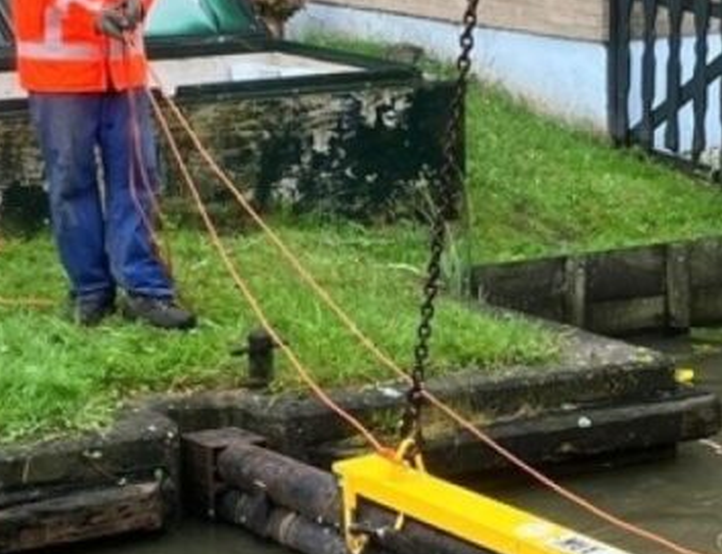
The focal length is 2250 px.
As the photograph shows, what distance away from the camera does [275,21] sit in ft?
44.6

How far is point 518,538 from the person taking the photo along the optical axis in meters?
5.90

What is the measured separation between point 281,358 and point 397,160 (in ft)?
6.41

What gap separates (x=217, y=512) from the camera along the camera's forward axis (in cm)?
709

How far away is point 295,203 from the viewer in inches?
362

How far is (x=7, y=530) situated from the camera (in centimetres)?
669

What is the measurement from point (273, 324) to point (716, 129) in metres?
3.73

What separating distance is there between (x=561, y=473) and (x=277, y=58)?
124 inches

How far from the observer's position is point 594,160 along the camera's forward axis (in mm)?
10851

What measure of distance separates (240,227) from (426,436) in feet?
6.71

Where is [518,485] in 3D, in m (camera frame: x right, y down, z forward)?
(0.52, 0.69, 7.49)

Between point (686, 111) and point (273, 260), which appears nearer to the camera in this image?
point (273, 260)

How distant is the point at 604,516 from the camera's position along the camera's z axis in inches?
252

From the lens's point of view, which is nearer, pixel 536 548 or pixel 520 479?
pixel 536 548

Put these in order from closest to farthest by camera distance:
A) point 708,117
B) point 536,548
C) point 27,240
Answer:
point 536,548
point 27,240
point 708,117

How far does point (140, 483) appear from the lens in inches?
271

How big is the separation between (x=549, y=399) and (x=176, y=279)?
160 cm

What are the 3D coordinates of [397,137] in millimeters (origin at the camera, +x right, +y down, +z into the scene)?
(151, -573, 9256)

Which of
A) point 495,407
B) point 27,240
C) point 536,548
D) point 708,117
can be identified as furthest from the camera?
point 708,117

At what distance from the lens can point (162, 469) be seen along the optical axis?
6959 mm

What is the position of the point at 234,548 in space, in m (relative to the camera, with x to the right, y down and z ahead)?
(-0.38, 0.82, 6.91)

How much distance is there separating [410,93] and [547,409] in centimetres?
212
